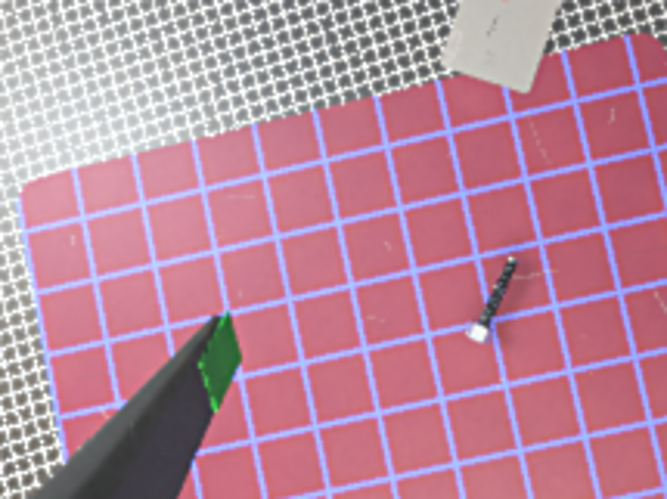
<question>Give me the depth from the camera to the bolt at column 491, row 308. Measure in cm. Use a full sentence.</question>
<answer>The distance from the camera to the bolt at column 491, row 308 is 35.1 cm.</answer>
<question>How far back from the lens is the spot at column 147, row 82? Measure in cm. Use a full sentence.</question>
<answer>The distance from the camera to the spot at column 147, row 82 is 43.1 cm.</answer>
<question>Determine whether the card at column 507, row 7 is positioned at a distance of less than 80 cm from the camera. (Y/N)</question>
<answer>Y</answer>
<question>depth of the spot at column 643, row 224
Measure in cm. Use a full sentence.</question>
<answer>The camera is separated from the spot at column 643, row 224 by 33.4 cm.</answer>
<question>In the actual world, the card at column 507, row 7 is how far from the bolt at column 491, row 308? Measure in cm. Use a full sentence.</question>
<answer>The distance from the card at column 507, row 7 to the bolt at column 491, row 308 is 17.0 cm.</answer>
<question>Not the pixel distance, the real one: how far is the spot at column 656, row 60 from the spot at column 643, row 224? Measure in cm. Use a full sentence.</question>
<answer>The actual distance between the spot at column 656, row 60 and the spot at column 643, row 224 is close to 9.3 cm.</answer>
